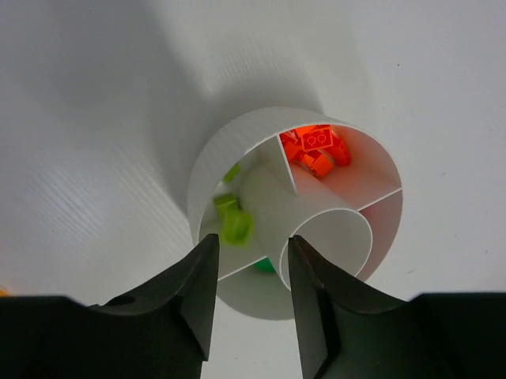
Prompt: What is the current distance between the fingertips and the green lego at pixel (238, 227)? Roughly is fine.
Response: 7 centimeters

